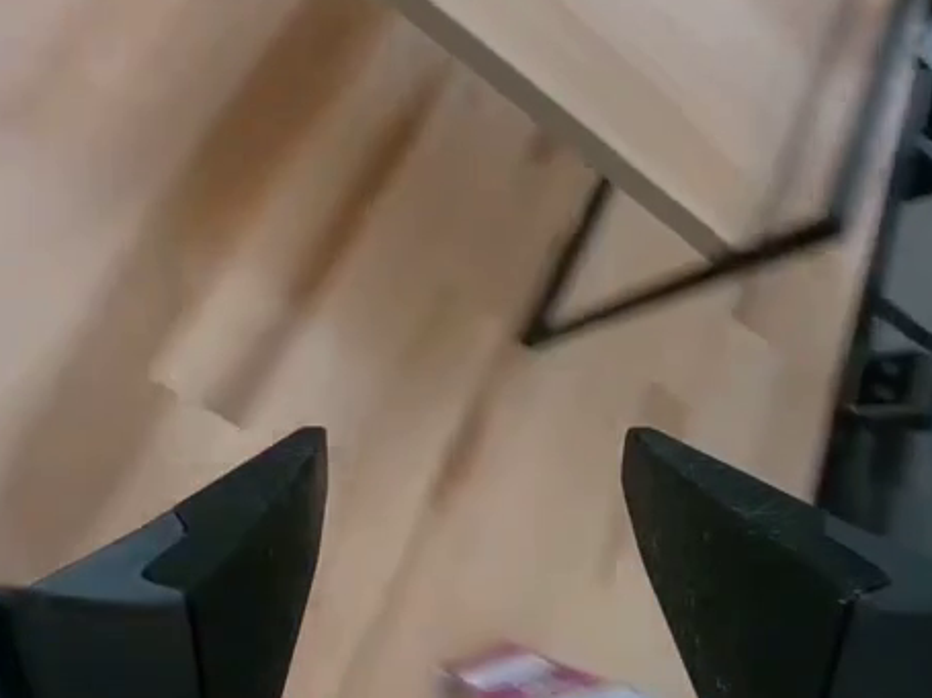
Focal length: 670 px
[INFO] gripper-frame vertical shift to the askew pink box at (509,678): 195 millimetres down
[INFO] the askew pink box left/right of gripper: Right
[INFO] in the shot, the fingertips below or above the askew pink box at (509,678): Above
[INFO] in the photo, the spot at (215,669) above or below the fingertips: Below
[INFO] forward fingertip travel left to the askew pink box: 140 millimetres
